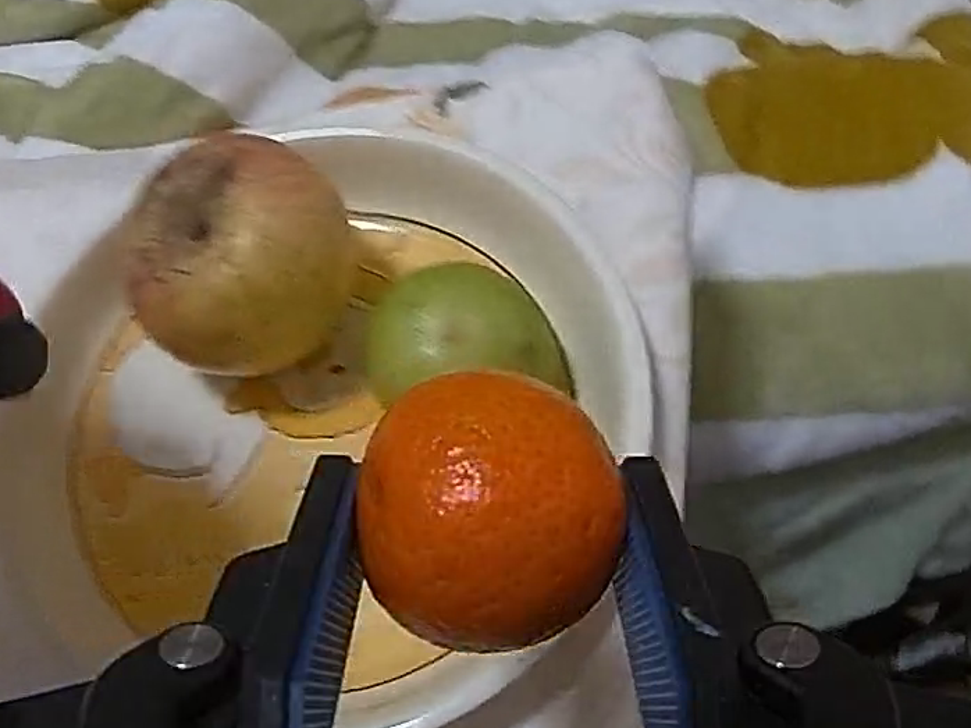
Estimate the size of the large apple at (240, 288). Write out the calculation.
Physical size ≈ 6.9 cm
Opposite edges: (240, 134), (240, 375)
Apparent size = 375 − 134 = 241 px
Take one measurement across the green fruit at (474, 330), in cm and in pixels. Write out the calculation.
Physical size ≈ 4.9 cm
Opposite edges: (367, 336), (550, 326)
Apparent size = √((550 − 367)² + (336 − 326)²) = 183 px
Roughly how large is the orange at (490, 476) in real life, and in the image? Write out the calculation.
Physical size ≈ 3.6 cm
Opposite edges: (490, 370), (490, 650)
Apparent size = 650 − 370 = 280 px
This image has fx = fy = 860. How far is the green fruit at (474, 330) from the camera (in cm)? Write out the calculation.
Depth = focal length × physical size ÷ apparent size = 860 × 4.9 ÷ 183 = 23.0 cm
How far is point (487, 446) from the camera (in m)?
0.101
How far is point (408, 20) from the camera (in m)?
0.669
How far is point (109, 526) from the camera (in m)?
0.241
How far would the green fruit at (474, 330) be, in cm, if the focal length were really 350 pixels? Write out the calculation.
Depth = focal length × physical size ÷ apparent size = 350 × 4.9 ÷ 183 = 9.4 cm
